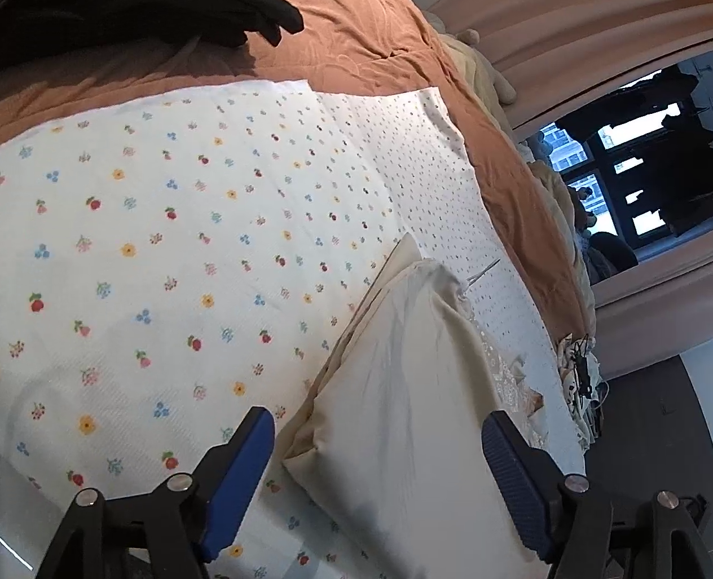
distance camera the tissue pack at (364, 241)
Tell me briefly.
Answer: I can't find the tissue pack in this picture.
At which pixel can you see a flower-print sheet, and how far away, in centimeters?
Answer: (150, 256), 14.7 cm
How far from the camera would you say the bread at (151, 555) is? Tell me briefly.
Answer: No bread in view, so I can't say.
